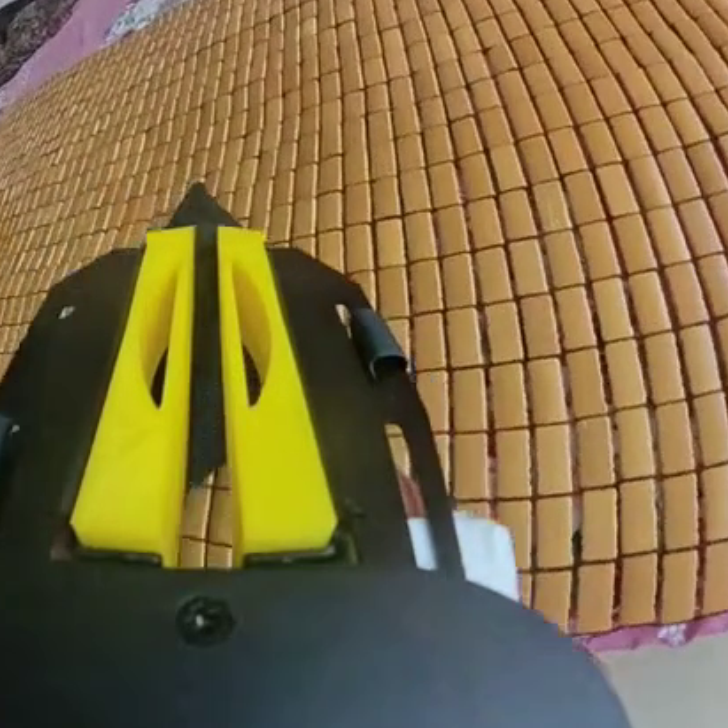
more distant: the surface at (x=482, y=108) or the surface at (x=340, y=642): the surface at (x=482, y=108)
camera-to-surface at (x=555, y=41) distance: 0.350 m
the surface at (x=631, y=190) camera distance: 0.303 m
distance from the surface at (x=631, y=190) to the surface at (x=555, y=41): 0.153 m
sensor-to-surface at (x=98, y=36) distance: 0.712 m
the surface at (x=404, y=232) camera depth: 0.355 m
lens-to-surface at (x=447, y=163) distance: 0.355 m
direct distance the surface at (x=447, y=163)–the surface at (x=98, y=36): 0.815 m
